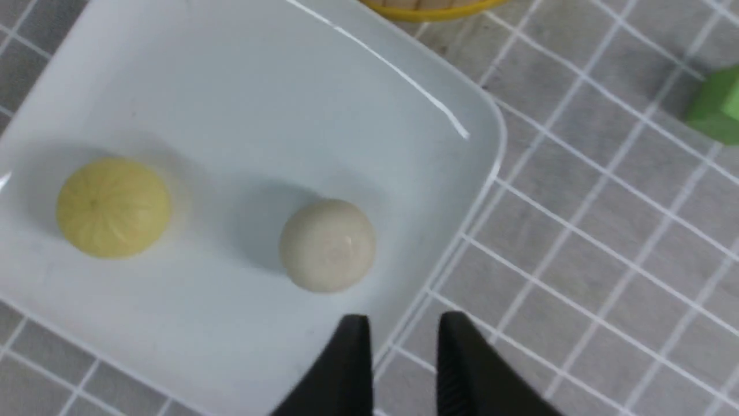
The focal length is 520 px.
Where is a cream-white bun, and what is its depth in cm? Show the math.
Pixel: (327, 244)
Endpoints: (285, 267), (372, 224)
Apparent size = sqrt((372 - 285)^2 + (267 - 224)^2) = 97 px
True size ≈ 5.0 cm
Distance = focal length * true size / apparent size = 520 * 5.0 / 97 = 26.8 cm
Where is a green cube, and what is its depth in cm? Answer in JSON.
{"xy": [719, 110], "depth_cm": 27.9}
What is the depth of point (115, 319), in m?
0.293
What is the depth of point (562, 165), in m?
0.305
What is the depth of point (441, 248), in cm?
28.9
